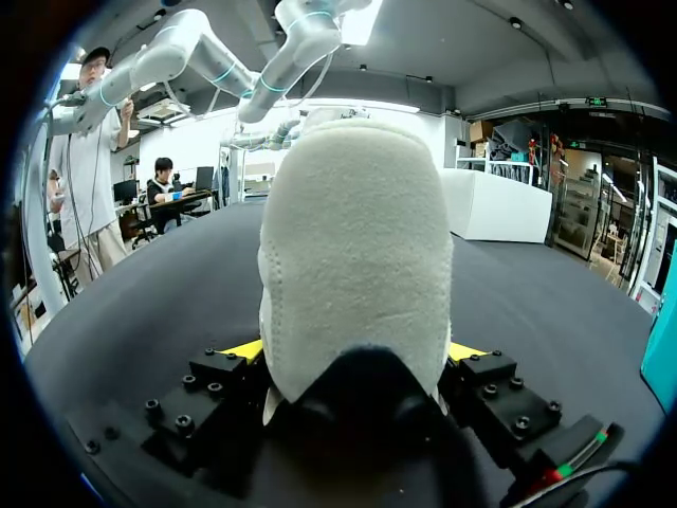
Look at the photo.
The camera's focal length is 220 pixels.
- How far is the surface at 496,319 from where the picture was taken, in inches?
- Somewhere near 6.7 in.
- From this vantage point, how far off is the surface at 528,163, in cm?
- The camera is 221.2 cm from the surface at 528,163.
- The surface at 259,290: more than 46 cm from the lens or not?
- No.
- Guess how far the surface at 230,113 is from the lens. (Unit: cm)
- The surface at 230,113 sits about 350.2 cm away.
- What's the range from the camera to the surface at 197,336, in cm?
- Roughly 13.2 cm from the viewpoint.
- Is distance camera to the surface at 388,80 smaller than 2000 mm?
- No.
